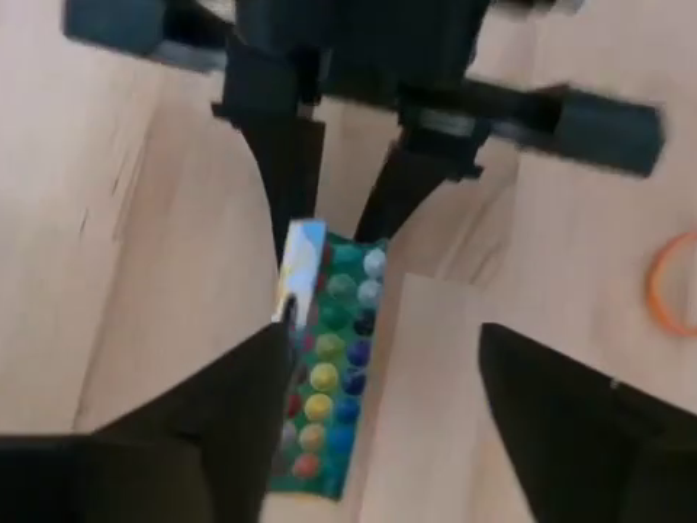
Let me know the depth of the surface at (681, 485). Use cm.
5.1 cm

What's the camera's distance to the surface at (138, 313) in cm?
22.3 cm

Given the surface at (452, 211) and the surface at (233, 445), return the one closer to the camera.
The surface at (233, 445)

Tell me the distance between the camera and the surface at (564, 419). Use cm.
7.2 cm

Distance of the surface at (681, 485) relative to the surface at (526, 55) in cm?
24.0 cm

